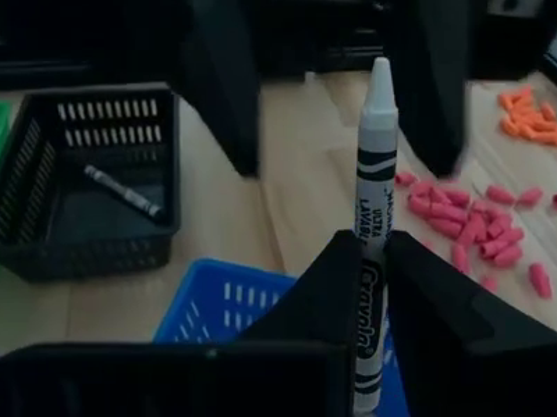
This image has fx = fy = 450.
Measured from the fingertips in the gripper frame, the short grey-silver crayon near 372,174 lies 0.2 cm to the left, 2.2 cm up and 0.9 cm back.
